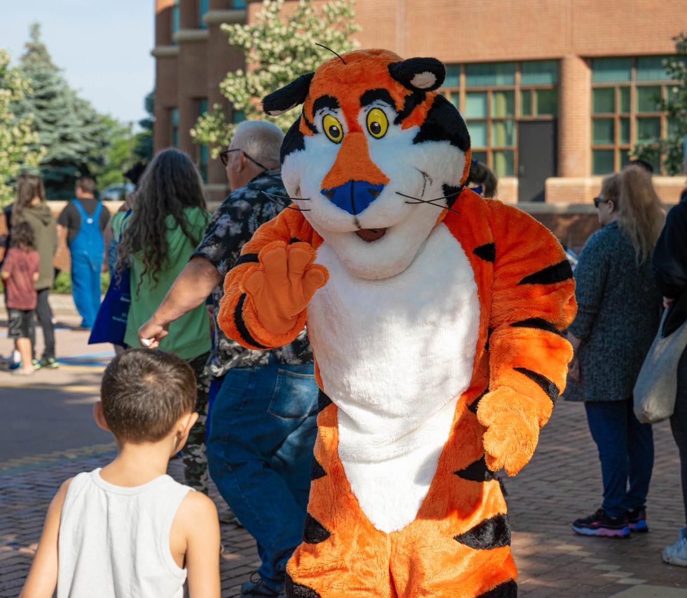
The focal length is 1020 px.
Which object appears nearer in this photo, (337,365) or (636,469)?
(337,365)

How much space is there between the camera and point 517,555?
5.48m

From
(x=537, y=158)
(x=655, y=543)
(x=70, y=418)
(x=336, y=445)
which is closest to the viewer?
(x=336, y=445)

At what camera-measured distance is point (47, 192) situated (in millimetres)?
43219

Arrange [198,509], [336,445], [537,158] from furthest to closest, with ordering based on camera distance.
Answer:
[537,158]
[336,445]
[198,509]

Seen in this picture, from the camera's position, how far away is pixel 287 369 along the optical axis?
4.39 metres

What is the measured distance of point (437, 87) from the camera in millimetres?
3098

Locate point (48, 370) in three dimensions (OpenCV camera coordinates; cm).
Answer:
(-352, 86, 1220)

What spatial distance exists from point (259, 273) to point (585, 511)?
13.3ft

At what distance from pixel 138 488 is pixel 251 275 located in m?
0.74

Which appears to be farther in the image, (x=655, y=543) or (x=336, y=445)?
(x=655, y=543)

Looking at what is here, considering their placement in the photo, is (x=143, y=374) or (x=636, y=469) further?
(x=636, y=469)

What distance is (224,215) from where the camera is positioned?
4559 mm

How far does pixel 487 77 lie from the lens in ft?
78.4

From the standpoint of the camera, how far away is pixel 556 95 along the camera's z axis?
23505 millimetres

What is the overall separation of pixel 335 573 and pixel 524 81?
864 inches

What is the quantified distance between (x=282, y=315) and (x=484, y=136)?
21764 millimetres

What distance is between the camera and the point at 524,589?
4.94 metres

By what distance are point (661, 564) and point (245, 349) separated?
2518mm

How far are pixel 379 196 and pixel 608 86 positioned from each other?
2141 cm

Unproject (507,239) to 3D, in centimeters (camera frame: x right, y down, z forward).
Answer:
(49, -18, 308)

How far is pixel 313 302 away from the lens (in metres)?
3.17

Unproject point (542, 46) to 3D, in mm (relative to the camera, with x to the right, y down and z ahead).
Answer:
(4492, -5722, 23131)
